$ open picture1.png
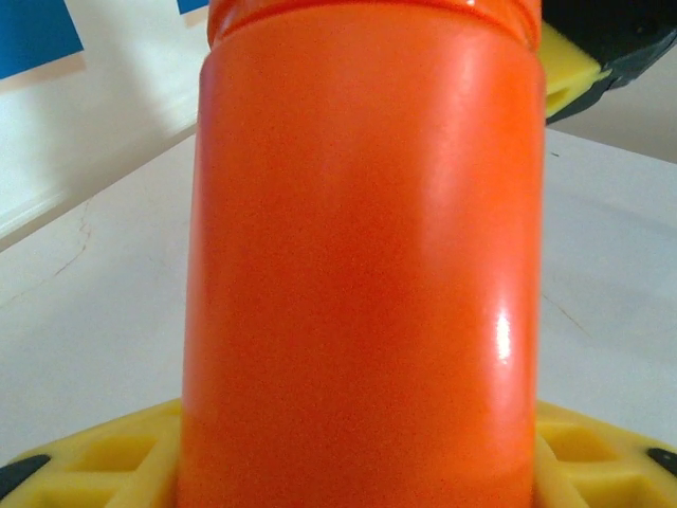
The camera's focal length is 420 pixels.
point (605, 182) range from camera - 47.9 centimetres
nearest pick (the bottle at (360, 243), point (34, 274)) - the bottle at (360, 243)
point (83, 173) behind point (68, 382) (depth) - 14.7 centimetres
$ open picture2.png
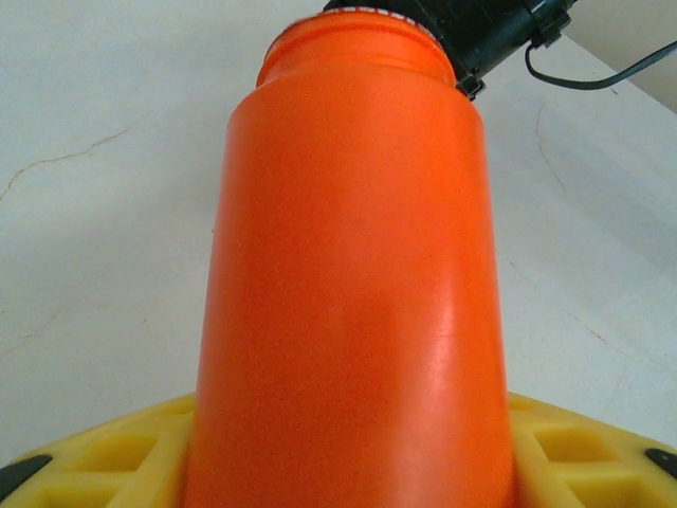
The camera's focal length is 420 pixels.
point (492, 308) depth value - 6.7 centimetres
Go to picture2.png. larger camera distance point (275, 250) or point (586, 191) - point (586, 191)
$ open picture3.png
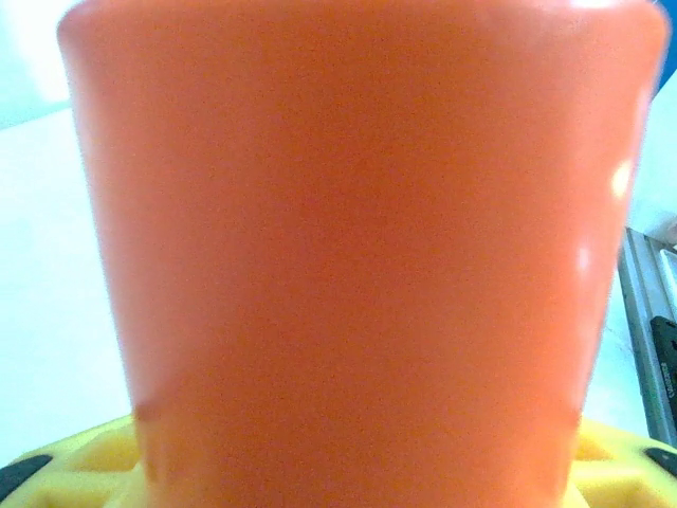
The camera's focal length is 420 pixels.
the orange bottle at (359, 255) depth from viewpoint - 4.6 centimetres
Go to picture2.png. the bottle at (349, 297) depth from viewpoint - 5.7 centimetres
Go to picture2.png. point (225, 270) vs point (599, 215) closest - point (225, 270)
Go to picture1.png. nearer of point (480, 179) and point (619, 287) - point (480, 179)
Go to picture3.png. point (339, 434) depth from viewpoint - 5.1 centimetres
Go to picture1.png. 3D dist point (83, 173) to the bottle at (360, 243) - 48.8 centimetres
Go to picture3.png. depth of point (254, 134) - 4.4 centimetres
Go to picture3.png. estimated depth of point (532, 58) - 4.1 centimetres
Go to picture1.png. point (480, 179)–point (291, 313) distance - 3.2 centimetres
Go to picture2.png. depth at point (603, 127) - 47.4 centimetres
